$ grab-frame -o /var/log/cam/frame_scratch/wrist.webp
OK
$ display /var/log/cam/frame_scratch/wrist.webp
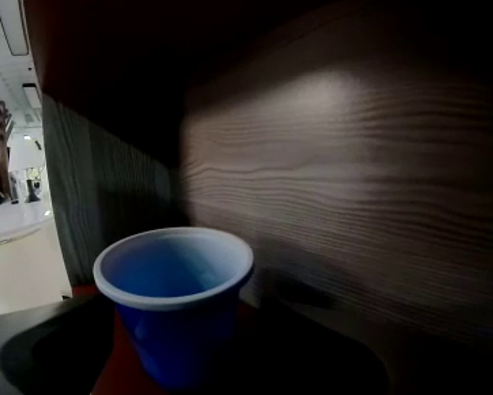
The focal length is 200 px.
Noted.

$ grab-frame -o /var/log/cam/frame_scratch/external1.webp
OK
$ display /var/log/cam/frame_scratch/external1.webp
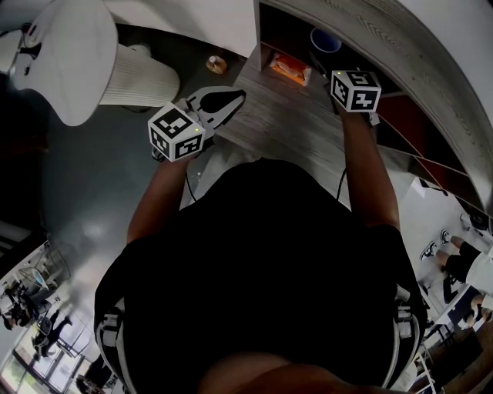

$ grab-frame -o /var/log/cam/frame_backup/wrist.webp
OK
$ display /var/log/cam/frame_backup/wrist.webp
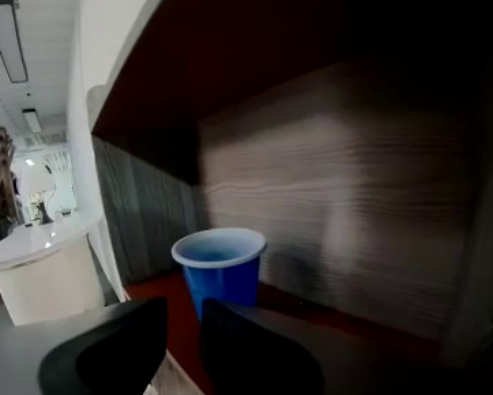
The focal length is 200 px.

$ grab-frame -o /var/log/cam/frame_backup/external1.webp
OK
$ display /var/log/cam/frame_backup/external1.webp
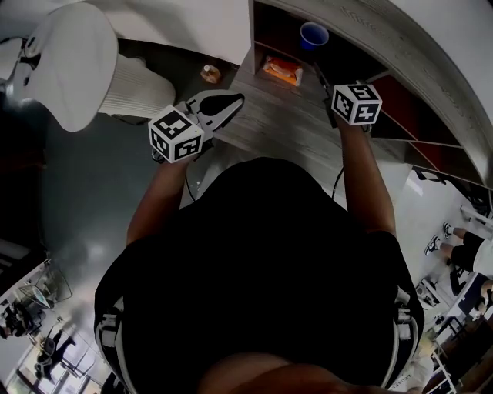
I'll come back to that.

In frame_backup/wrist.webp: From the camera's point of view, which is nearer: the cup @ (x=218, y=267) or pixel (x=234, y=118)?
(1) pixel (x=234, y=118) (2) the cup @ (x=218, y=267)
2
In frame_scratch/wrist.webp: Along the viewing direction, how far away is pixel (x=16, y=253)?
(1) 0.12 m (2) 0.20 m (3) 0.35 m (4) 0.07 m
3
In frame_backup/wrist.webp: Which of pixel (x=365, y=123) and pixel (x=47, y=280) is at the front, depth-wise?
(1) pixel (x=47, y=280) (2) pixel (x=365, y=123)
2
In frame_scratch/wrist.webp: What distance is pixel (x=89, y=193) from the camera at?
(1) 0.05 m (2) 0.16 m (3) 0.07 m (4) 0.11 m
2
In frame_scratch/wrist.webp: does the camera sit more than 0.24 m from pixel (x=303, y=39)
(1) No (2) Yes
1
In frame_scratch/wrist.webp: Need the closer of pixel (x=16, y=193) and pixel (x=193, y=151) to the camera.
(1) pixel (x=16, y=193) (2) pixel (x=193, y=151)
2
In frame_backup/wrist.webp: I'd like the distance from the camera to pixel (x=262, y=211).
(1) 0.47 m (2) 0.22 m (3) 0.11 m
2
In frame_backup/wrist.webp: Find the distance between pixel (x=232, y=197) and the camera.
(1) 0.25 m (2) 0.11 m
1
